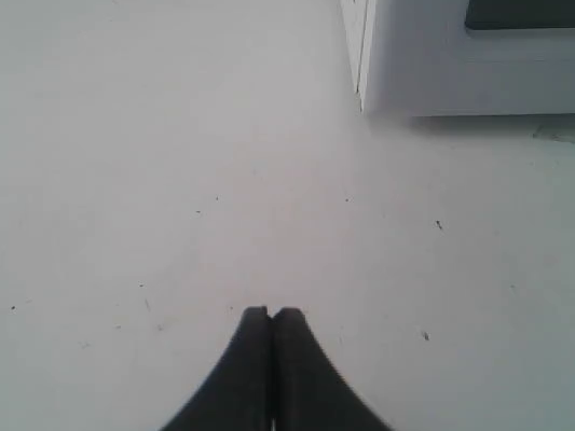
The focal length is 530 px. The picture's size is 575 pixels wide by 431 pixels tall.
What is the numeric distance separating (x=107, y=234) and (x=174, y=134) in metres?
0.094

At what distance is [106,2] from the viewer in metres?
0.484

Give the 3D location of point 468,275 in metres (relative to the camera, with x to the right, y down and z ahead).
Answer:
(0.088, 0.029, 0.264)

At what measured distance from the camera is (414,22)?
292 millimetres

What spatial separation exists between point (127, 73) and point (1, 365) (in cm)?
24.4

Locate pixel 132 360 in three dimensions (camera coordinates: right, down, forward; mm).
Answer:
(-66, 61, 225)

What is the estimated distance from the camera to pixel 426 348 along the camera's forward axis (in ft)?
0.767

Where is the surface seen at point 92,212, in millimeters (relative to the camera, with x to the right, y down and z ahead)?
(-107, -1, 288)

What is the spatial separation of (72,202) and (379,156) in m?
0.183

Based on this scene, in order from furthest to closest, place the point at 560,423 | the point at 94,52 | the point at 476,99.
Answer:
1. the point at 94,52
2. the point at 476,99
3. the point at 560,423

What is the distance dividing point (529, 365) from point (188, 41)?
0.344m

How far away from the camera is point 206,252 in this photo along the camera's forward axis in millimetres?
269

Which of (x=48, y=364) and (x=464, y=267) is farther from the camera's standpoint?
(x=464, y=267)

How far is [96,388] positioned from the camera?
0.215 metres

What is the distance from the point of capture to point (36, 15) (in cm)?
46.0

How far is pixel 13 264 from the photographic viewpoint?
0.260 meters

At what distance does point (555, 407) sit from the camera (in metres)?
0.217

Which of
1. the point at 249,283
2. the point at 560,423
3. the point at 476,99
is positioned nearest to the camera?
the point at 560,423

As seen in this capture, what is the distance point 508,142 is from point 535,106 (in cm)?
2.9

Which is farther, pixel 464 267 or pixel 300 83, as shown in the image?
pixel 300 83

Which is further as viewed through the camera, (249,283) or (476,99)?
(476,99)

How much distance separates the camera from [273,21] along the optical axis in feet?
1.526
